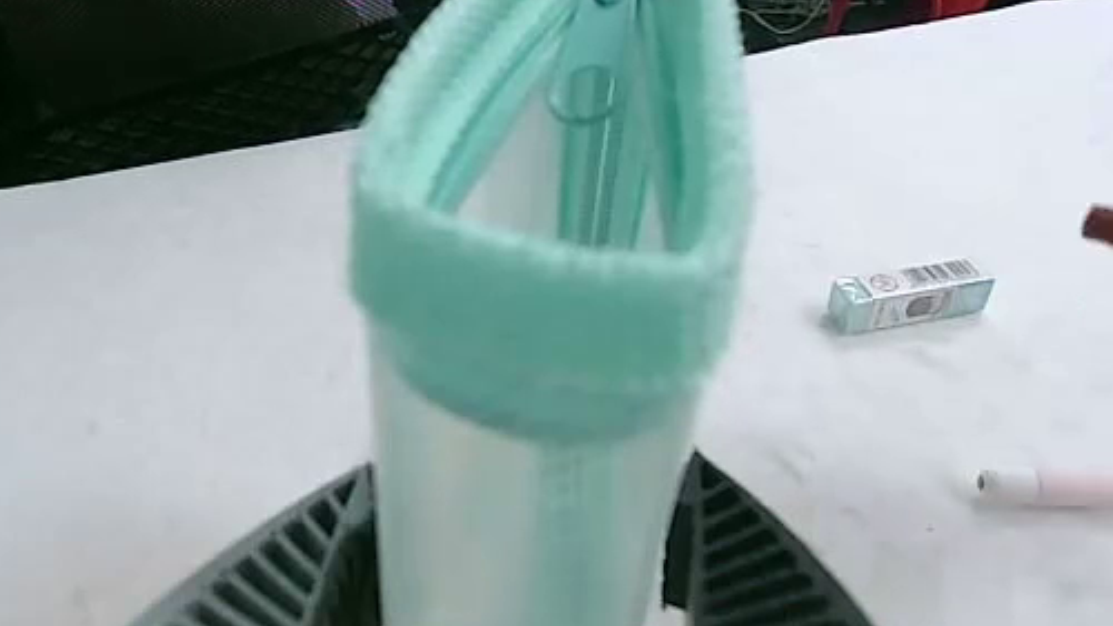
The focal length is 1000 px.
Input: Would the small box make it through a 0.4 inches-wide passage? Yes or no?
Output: No
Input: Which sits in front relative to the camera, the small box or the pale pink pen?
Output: The pale pink pen
